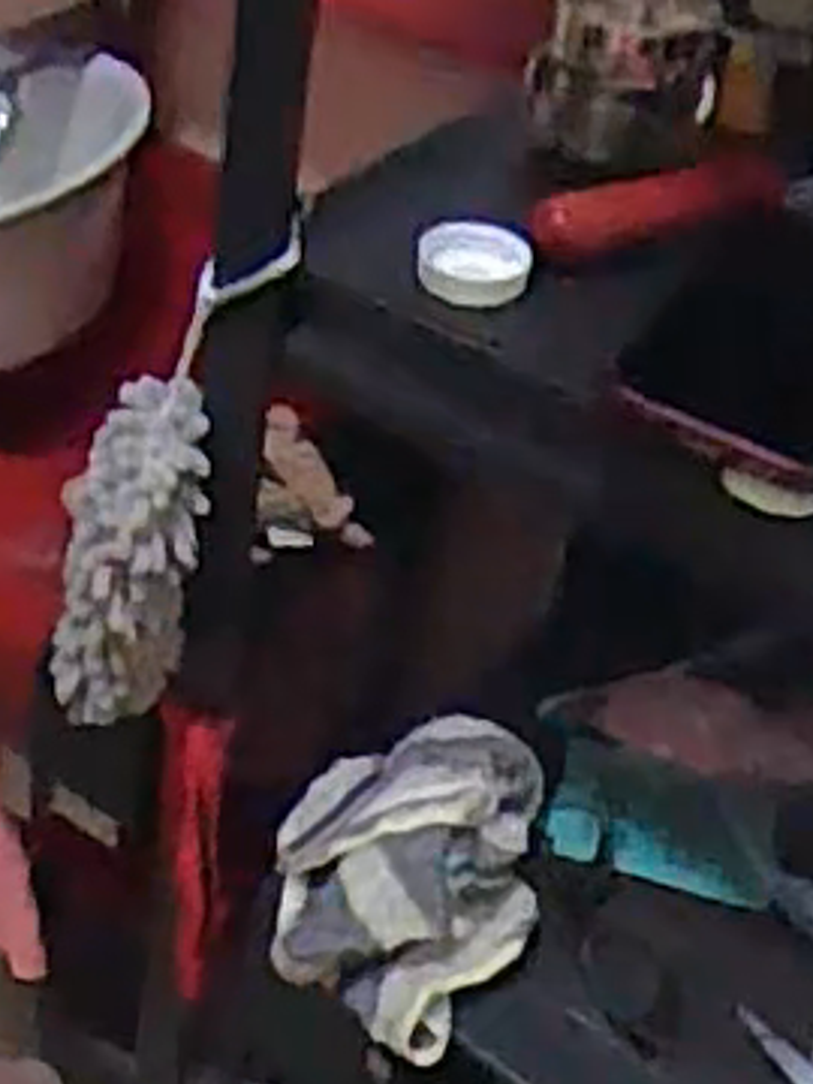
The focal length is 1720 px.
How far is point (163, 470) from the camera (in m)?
0.65
